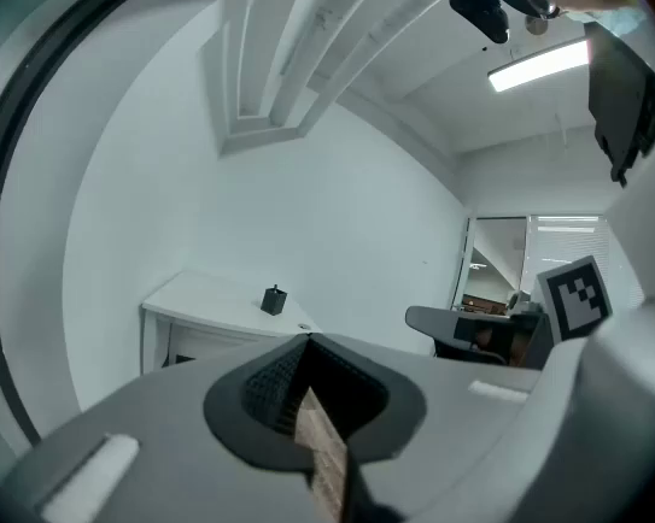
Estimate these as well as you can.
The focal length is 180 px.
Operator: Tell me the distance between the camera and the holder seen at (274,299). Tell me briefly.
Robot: The camera is 3.0 feet from the holder seen at (274,299).
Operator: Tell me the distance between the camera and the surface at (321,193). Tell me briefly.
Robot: The camera is 4.7 feet from the surface at (321,193).
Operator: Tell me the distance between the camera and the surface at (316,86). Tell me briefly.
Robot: The camera is 4.1 feet from the surface at (316,86).
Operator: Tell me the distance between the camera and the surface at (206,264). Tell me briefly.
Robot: The camera is 3.7 feet from the surface at (206,264).
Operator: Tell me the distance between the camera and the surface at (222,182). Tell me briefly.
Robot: The camera is 3.6 feet from the surface at (222,182).
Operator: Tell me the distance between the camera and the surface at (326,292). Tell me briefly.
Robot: The camera is 5.2 feet from the surface at (326,292).
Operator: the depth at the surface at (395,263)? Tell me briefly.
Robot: 6.3 feet or so.
